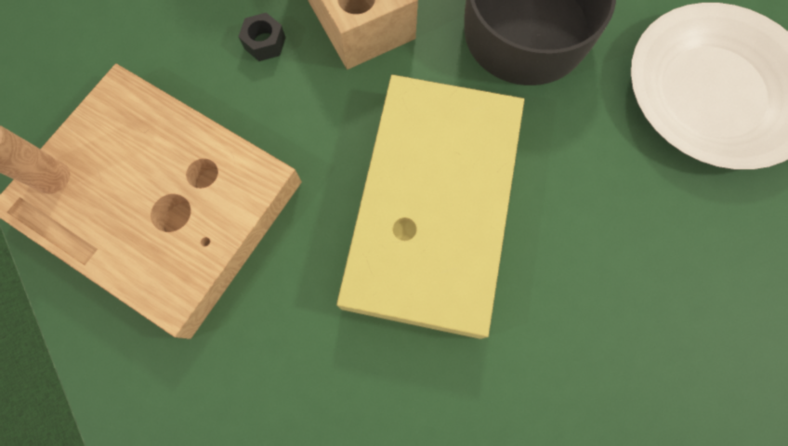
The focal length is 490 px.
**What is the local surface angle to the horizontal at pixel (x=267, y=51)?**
89 degrees

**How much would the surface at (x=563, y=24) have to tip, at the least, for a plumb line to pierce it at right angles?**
0 degrees

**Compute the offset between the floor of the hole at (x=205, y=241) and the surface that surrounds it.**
0.008 metres

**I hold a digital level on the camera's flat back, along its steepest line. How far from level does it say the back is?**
16 degrees

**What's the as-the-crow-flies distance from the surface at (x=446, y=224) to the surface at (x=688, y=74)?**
0.250 metres

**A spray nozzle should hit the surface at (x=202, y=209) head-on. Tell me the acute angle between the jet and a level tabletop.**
90 degrees

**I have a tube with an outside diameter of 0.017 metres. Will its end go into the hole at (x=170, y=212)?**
yes

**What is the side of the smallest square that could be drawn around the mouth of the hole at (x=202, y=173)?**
0.024 metres

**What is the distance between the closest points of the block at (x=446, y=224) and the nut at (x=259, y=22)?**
0.103 metres

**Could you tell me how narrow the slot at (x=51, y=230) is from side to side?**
0.014 metres

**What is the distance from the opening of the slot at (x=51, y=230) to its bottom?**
0.004 metres

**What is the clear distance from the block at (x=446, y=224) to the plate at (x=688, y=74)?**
0.092 metres

